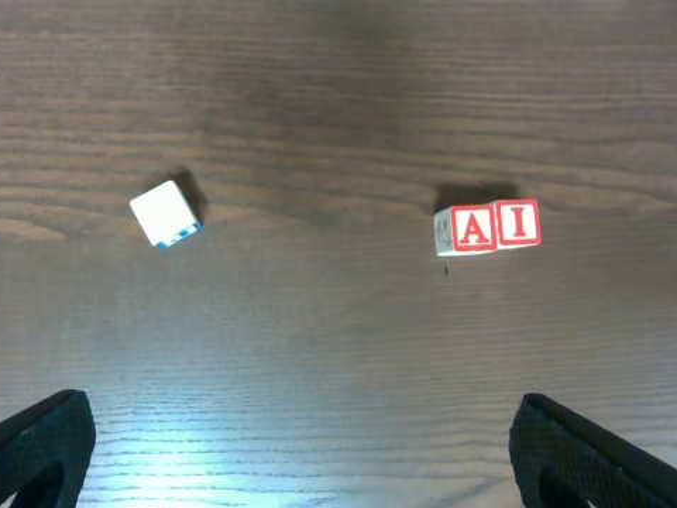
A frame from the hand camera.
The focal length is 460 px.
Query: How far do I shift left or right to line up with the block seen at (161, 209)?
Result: 3.2 inches left
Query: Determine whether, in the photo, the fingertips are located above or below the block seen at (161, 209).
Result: below
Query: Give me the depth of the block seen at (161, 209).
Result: 10.9 inches
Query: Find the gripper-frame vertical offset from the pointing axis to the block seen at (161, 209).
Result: 1.0 inches down
